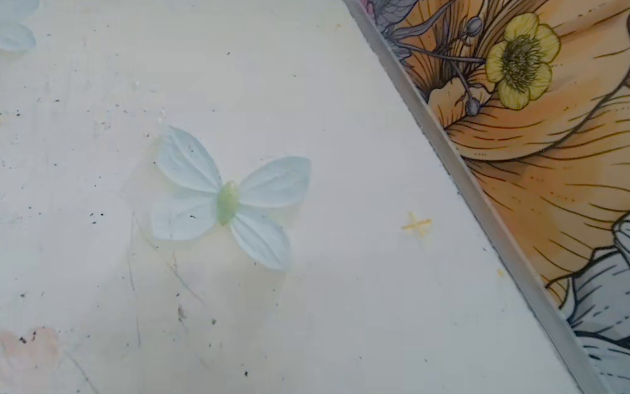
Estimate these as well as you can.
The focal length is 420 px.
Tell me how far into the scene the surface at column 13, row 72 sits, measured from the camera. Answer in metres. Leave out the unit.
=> 0.252
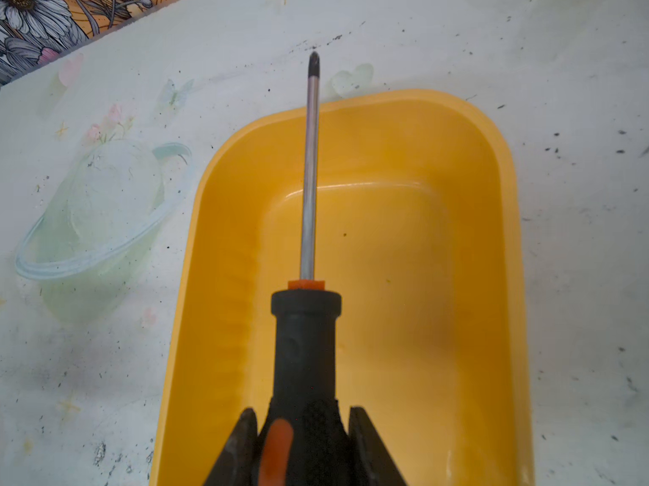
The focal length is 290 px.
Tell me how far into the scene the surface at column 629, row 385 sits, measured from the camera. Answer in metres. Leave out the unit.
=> 0.146
